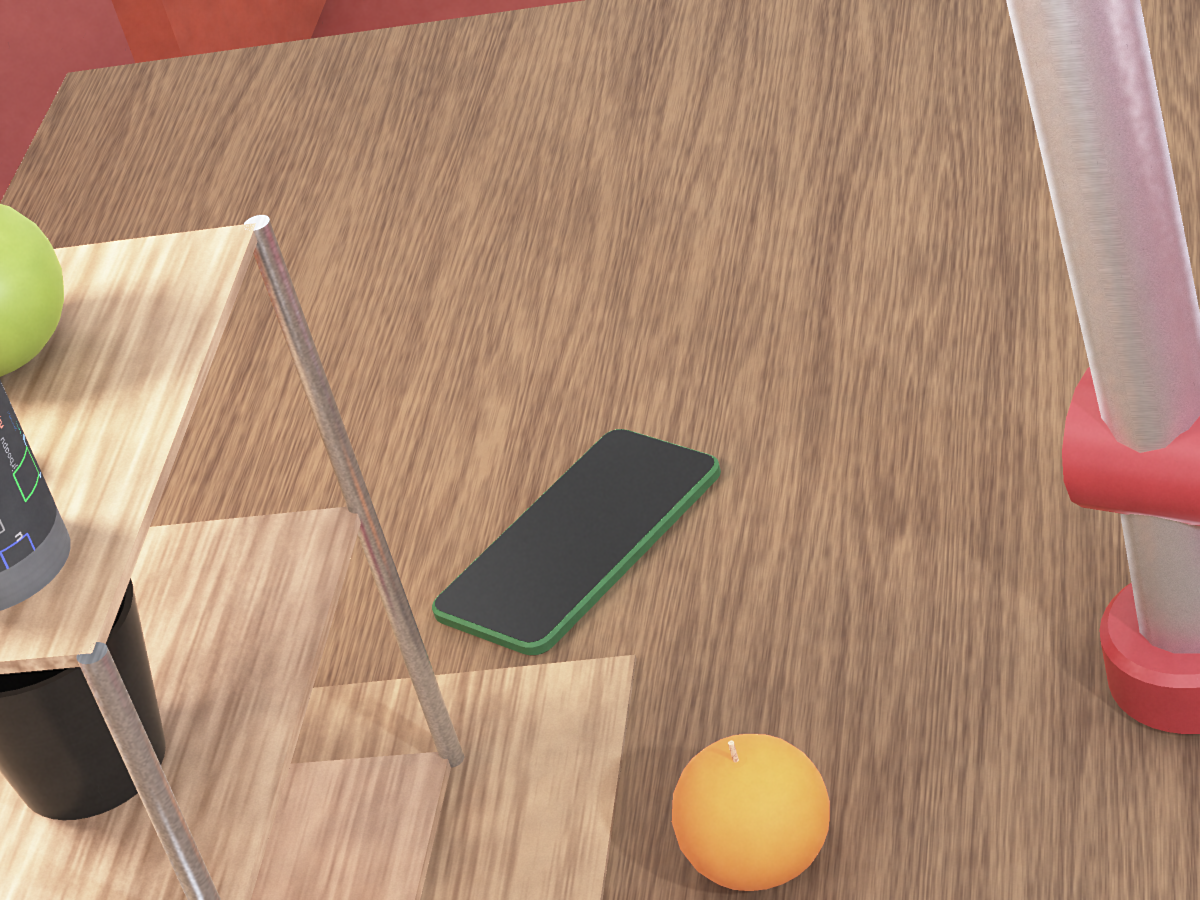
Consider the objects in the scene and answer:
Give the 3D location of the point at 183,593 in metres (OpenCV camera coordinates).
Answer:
(-0.176, 0.060, 1.235)

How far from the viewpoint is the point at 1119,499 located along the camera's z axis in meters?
1.193

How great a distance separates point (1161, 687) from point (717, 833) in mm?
199

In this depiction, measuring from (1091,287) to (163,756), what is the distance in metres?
0.405

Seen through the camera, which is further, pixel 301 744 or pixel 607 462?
pixel 607 462

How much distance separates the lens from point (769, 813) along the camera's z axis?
3.944 feet

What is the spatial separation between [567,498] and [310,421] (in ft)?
0.623

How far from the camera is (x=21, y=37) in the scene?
367.7 cm

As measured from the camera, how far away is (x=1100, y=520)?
137.5 centimetres

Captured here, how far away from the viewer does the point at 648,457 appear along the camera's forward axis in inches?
58.32

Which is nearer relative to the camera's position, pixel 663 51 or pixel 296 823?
pixel 296 823

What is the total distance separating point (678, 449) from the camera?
1.481 m

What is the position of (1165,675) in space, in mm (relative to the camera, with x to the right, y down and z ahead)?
(238, 95, 1235)

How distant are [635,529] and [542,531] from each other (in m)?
0.049

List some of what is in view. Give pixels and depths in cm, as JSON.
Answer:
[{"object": "phone", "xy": [575, 541], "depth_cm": 144.2}]

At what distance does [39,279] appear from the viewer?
1.095m

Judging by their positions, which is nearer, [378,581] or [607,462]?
[378,581]

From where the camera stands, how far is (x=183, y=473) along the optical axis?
158.1 cm
